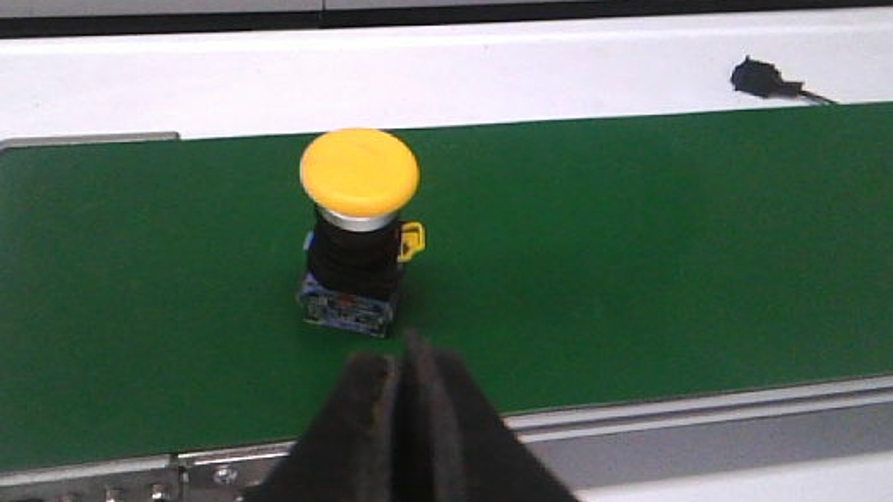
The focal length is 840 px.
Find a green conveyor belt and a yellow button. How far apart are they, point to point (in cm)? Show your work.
Green conveyor belt: at (621, 259), depth ≈ 34.7 cm
Yellow button: at (357, 173), depth ≈ 26.1 cm
Offset across the image ≈ 10.9 cm
Depth offset = 34.7 − 26.1 = 8.6 cm
Total distance = √(offset across the image² + depth offset²) = √(10.9² + 8.6²) = 13.9 cm
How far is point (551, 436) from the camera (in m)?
0.309
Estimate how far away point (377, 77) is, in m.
0.516
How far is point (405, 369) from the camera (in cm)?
11.8
